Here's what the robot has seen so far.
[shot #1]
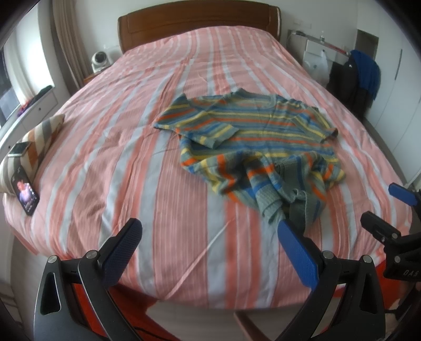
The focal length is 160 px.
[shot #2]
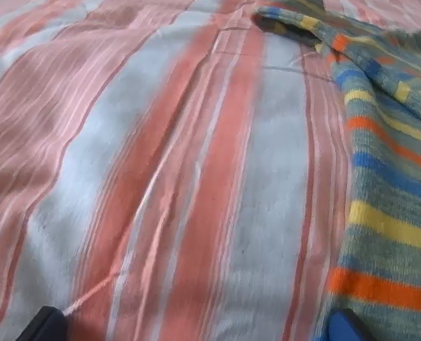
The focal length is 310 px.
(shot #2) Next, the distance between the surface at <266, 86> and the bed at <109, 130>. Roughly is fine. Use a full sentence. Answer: The surface at <266, 86> and the bed at <109, 130> sit about 0.09 m from each other.
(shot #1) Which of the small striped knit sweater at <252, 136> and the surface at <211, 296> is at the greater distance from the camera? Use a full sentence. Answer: Comparing the small striped knit sweater at <252, 136> with the surface at <211, 296>, the object at greater depth is the small striped knit sweater at <252, 136>.
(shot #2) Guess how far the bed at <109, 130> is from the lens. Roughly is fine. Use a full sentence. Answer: The camera sees the bed at <109, 130> at a depth of 0.13 m.
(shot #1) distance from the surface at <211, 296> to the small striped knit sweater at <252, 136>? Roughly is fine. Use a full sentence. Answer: The surface at <211, 296> and the small striped knit sweater at <252, 136> are 0.29 m apart.
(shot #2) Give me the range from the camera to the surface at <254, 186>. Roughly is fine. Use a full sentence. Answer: The depth of the surface at <254, 186> is 0.12 m.
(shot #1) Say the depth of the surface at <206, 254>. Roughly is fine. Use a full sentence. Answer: Relative to the camera, the surface at <206, 254> sits at a depth of 0.19 m.
